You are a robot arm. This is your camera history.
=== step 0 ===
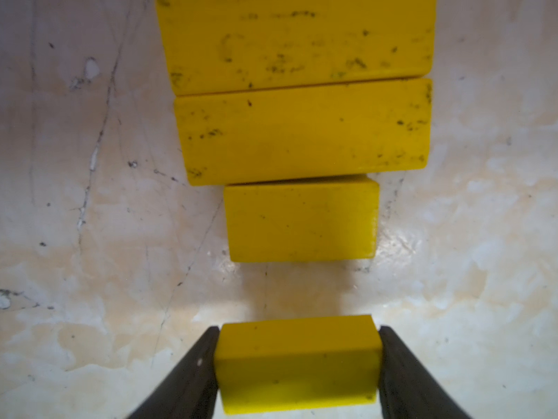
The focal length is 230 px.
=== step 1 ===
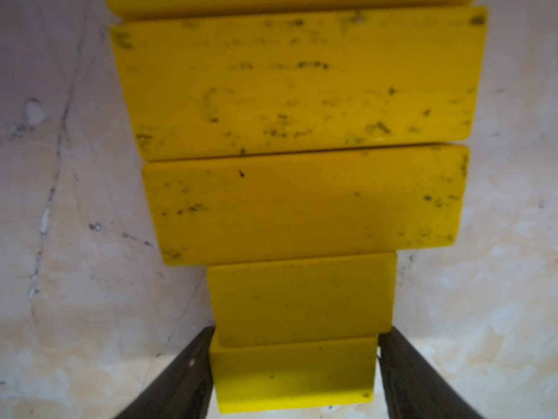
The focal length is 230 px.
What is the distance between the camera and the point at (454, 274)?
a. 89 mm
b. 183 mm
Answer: a
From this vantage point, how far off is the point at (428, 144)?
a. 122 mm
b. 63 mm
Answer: b
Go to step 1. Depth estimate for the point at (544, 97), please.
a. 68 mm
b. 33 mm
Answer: a
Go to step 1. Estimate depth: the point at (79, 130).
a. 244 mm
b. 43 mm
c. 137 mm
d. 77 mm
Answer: d
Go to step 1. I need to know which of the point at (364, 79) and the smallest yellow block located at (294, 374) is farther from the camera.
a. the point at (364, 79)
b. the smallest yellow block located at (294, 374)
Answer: b
